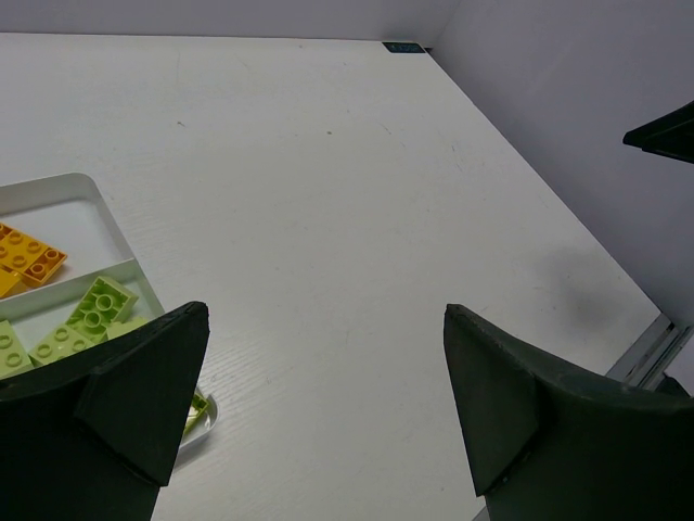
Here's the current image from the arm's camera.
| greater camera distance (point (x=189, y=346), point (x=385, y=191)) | point (x=385, y=191) |
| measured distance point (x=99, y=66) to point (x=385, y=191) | 39.2 cm |
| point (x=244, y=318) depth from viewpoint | 41.3 cm |
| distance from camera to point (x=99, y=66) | 51.3 cm |
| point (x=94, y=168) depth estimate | 43.6 cm |
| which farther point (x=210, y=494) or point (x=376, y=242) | point (x=376, y=242) |
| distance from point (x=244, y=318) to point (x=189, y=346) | 28.6 cm |
